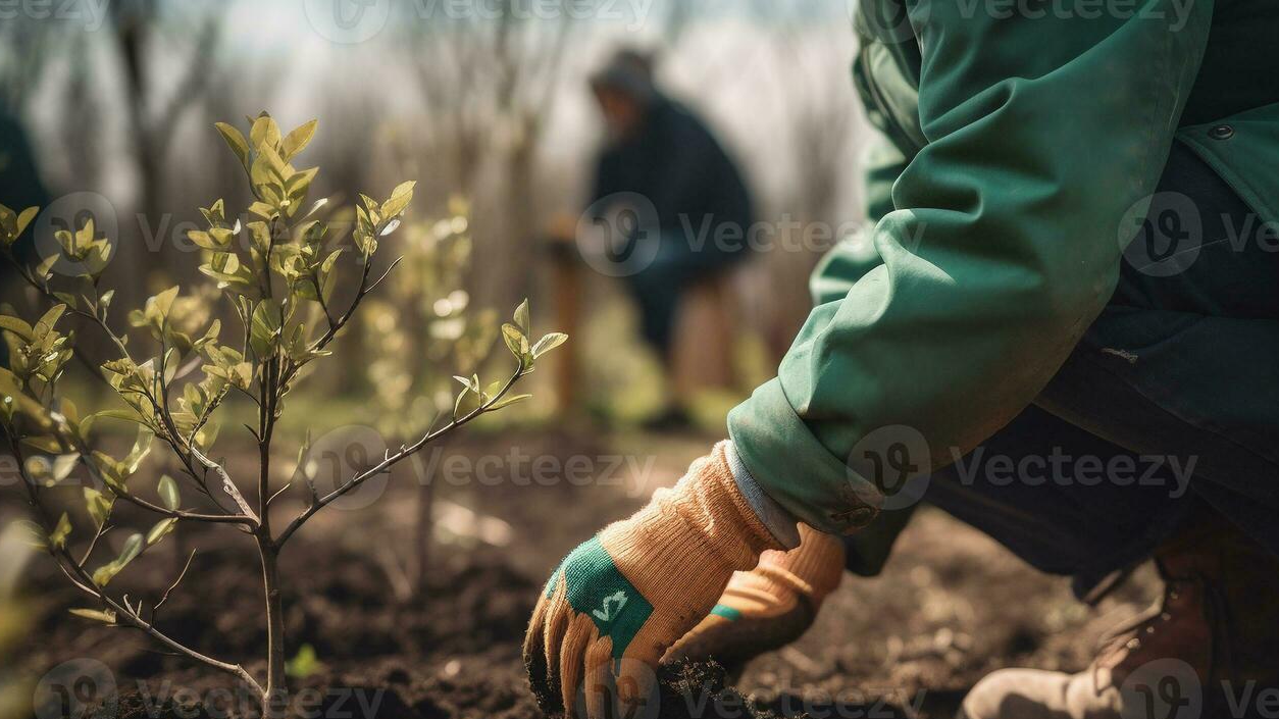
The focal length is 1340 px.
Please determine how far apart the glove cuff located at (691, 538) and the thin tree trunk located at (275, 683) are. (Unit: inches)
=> 11.6 inches
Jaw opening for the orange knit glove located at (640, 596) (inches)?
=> 3.6 inches
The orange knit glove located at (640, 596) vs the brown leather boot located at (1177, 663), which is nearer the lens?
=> the orange knit glove
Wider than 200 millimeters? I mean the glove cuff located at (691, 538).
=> no
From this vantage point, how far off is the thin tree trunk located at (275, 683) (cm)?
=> 89.0 centimeters
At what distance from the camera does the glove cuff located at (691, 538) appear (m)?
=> 0.920 meters
